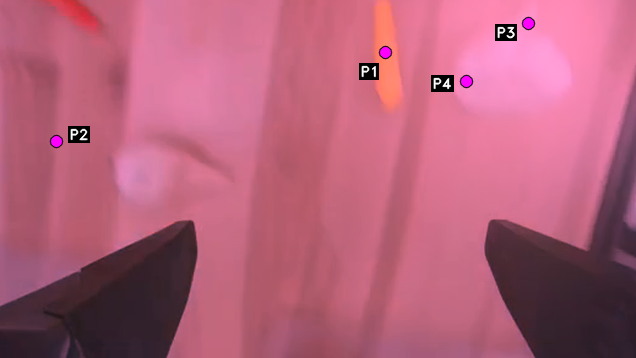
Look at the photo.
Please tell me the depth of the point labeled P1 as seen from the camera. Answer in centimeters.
23.9 centimetres
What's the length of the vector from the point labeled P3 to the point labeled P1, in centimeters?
9.6 centimetres
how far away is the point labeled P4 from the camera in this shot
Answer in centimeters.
22.4 centimetres
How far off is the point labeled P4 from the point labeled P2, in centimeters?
25.6 centimetres
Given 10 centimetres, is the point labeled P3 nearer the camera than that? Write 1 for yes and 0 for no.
0
